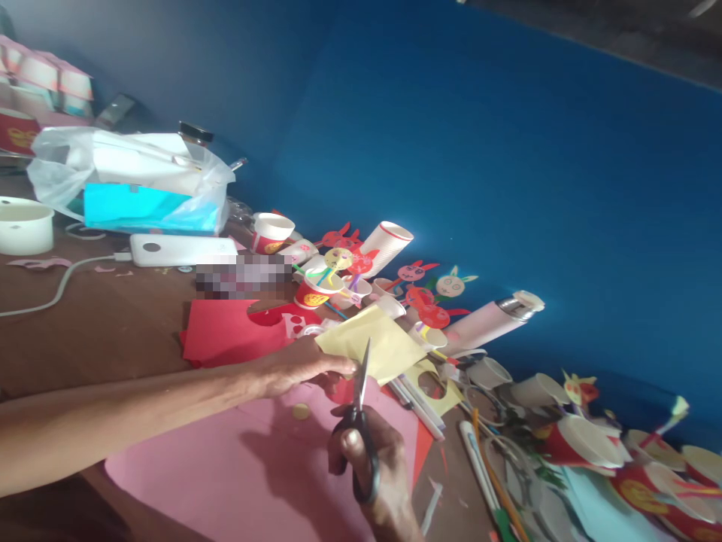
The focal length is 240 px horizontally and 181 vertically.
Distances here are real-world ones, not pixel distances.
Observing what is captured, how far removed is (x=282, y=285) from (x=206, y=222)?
0.214 m

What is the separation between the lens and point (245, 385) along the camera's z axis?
204 millimetres

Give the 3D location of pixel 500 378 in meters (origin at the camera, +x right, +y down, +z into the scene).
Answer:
(0.265, 0.270, 0.459)

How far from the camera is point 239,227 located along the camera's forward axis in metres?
0.577

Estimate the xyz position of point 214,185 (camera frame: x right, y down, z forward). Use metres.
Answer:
(-0.262, -0.202, 0.408)

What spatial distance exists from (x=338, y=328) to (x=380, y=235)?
0.246 m

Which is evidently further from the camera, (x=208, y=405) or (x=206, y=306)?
(x=206, y=306)

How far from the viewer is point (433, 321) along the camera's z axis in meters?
0.412

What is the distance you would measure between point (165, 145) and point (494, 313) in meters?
0.671

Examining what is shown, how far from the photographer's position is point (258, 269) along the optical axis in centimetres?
44.6

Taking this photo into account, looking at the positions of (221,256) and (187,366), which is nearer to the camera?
(187,366)

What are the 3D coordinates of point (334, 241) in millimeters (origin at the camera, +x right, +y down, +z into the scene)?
(-62, -91, 548)

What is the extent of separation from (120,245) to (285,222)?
0.274 m

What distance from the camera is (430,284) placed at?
503mm

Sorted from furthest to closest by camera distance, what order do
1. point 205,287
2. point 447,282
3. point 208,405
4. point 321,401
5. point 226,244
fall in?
point 447,282
point 226,244
point 205,287
point 321,401
point 208,405

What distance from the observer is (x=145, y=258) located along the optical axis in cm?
33.6

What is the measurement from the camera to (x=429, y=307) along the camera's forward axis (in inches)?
16.03

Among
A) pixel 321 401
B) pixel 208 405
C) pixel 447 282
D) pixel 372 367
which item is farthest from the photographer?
pixel 447 282

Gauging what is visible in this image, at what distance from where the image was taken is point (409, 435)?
0.330 meters

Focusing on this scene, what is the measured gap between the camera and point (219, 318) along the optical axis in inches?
12.80

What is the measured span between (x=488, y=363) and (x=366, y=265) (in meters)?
0.349

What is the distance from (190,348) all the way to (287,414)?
159mm

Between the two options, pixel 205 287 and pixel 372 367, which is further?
pixel 205 287
